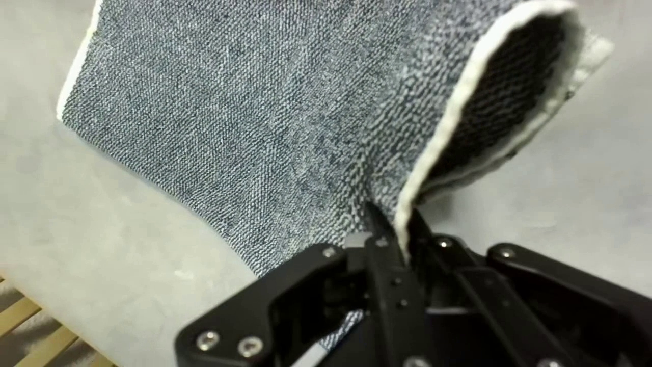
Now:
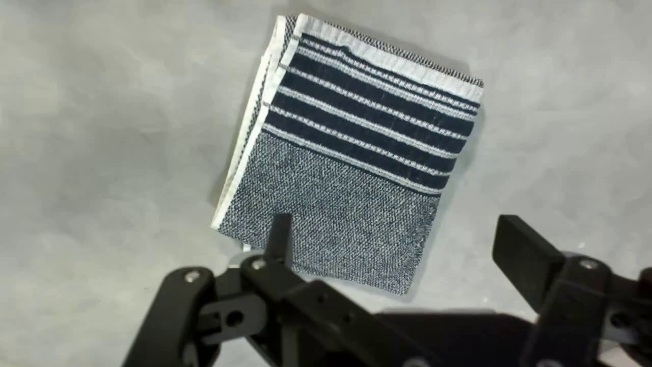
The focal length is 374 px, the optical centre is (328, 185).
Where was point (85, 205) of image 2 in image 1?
out of view
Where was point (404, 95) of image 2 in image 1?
out of view
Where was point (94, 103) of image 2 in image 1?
out of view
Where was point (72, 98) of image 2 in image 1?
out of view
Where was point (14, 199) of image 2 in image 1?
out of view
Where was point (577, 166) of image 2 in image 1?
hidden
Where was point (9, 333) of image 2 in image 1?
out of view
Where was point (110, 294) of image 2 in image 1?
out of view
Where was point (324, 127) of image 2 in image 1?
out of view
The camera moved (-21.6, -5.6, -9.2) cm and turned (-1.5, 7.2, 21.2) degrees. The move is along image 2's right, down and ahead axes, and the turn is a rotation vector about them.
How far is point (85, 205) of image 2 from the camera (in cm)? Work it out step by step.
In image 1: out of view, so can't triangulate
Estimated depth ≈ 41.6 cm
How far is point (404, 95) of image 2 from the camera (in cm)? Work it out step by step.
In image 1: out of view, so can't triangulate
Estimated depth ≈ 37.3 cm
